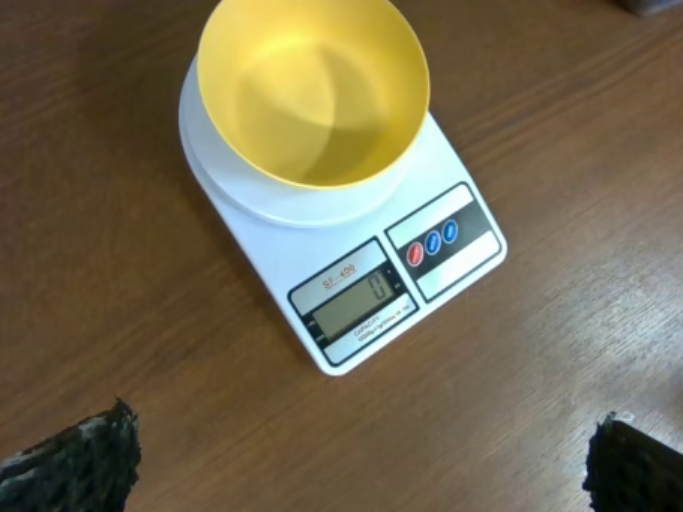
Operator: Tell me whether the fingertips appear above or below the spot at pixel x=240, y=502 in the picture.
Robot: Above.
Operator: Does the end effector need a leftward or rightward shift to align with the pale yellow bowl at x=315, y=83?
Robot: Left.
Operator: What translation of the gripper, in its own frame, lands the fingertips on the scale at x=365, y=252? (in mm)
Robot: Left: 4 mm; down: 54 mm; forward: 212 mm.
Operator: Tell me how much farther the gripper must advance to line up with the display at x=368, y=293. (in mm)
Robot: About 201 mm.
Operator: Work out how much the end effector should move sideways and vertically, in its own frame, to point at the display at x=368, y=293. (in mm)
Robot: Left: 2 mm; down: 77 mm.
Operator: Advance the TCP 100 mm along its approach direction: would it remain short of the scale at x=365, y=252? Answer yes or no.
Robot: Yes.
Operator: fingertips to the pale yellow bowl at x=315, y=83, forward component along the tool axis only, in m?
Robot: About 0.242 m.
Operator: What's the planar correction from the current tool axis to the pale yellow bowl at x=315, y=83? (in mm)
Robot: Left: 33 mm; up: 45 mm.
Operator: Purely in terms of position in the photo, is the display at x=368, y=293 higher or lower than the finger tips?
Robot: Higher.
